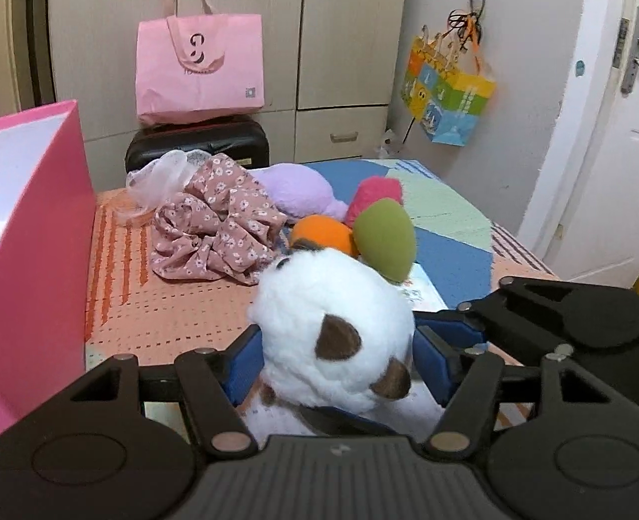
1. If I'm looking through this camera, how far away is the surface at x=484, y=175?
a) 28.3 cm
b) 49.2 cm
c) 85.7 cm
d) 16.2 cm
c
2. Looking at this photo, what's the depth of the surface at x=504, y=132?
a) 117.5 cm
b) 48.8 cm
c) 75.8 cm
c
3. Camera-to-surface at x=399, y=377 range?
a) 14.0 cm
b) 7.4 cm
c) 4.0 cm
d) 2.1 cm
a
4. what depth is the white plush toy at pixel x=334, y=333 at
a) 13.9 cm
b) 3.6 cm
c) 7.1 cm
a
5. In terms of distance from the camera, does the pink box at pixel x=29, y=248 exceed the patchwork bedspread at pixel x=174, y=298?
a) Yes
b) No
b
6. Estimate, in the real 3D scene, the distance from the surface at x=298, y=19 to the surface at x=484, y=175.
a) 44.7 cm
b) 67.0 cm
b
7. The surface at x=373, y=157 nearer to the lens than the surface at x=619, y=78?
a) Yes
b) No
b
